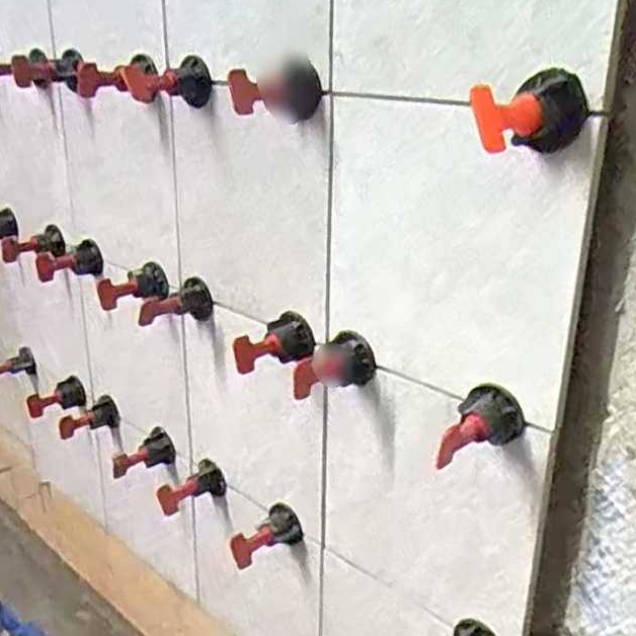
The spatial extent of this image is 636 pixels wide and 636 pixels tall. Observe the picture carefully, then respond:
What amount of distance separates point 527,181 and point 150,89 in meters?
0.286

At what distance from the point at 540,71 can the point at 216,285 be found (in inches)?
10.92

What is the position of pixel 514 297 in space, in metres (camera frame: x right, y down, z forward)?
(0.095, -0.010, 0.336)

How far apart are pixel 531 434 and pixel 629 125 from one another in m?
0.152

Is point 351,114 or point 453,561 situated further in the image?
point 453,561

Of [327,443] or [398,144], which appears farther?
[327,443]

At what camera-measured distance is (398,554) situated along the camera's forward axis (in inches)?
17.46

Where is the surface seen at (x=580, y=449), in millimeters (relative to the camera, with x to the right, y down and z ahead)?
(132, 66, 351)

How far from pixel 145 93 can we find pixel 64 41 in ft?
0.335

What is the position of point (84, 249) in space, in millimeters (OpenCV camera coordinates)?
(-195, -57, 592)

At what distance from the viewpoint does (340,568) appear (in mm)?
485

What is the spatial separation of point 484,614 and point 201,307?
275mm

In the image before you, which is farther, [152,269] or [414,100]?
[152,269]

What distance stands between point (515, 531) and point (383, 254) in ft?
0.538

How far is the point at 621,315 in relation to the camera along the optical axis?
0.320m

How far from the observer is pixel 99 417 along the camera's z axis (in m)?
0.667

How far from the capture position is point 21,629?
42.49 inches

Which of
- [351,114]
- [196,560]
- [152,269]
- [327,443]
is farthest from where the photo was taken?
[196,560]

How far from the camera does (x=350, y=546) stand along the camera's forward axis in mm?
472

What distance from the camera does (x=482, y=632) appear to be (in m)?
0.402

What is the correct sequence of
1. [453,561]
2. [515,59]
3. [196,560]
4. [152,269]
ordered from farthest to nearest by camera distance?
[196,560] > [152,269] > [453,561] > [515,59]

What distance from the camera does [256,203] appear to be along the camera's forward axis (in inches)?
17.56

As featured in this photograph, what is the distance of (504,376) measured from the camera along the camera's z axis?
34.8 centimetres
